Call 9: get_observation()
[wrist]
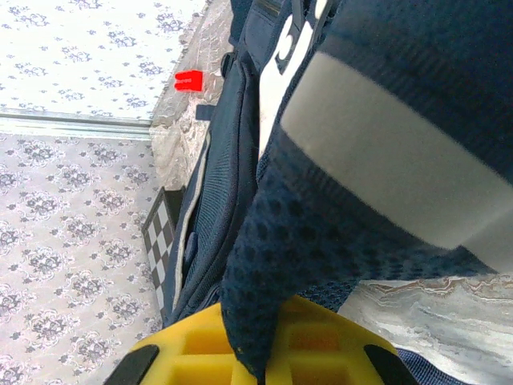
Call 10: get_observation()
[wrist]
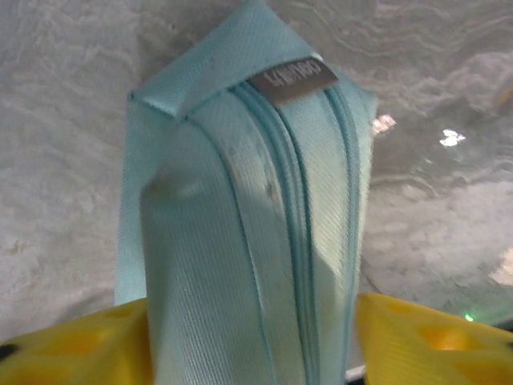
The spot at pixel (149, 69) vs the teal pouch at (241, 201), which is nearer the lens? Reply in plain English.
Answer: Comparing how far the spot at pixel (149, 69) and the teal pouch at (241, 201) are from the camera, the nearer is the teal pouch at (241, 201).
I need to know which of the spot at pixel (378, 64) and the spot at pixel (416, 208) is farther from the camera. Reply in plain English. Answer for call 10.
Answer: Of the spot at pixel (378, 64) and the spot at pixel (416, 208), the one sitting further away is the spot at pixel (416, 208).
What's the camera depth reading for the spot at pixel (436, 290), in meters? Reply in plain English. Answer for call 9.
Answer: The camera depth at the spot at pixel (436, 290) is 0.226m.
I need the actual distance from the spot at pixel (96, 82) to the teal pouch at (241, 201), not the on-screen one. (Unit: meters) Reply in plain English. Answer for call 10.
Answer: A string stretched from the spot at pixel (96, 82) to the teal pouch at (241, 201) would measure 0.072m.
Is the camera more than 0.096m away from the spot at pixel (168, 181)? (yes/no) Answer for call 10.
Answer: no
